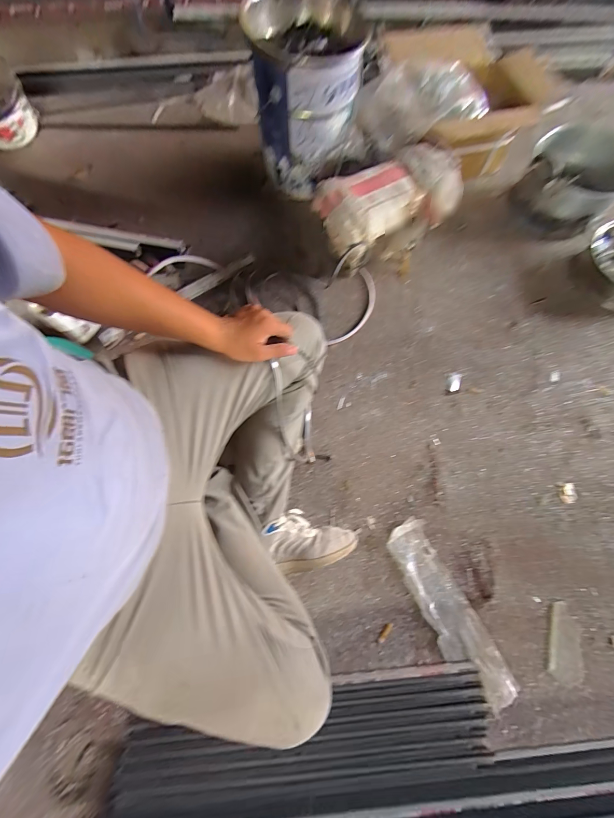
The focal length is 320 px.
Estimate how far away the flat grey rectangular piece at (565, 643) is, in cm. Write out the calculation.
Edge pixels: (564, 601), (564, 686)
True size ≈ 17.6 cm
Apparent size = 686 − 601 = 85 px
Distance = focal length × true size / apparent size = 320 × 17.6 / 85 = 66.3 cm
